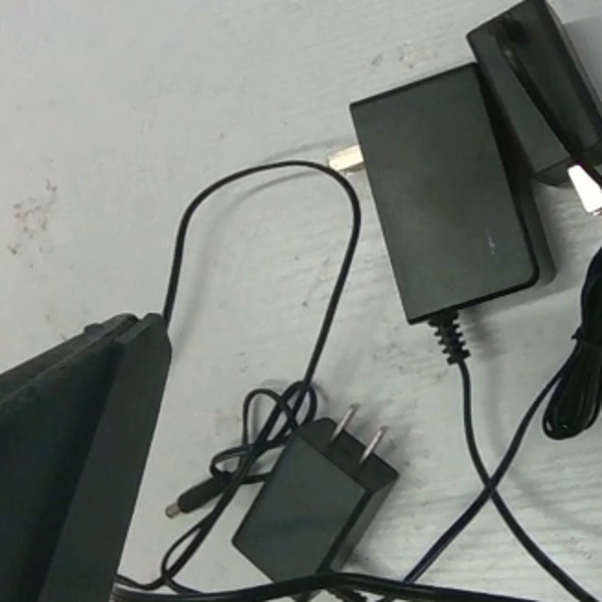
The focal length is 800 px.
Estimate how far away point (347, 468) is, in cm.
26.4
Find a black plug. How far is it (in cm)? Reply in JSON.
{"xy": [523, 50], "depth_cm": 23.2}
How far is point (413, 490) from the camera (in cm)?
27.8
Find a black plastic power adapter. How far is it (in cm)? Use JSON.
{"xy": [328, 485], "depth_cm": 26.2}
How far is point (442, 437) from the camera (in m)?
0.275
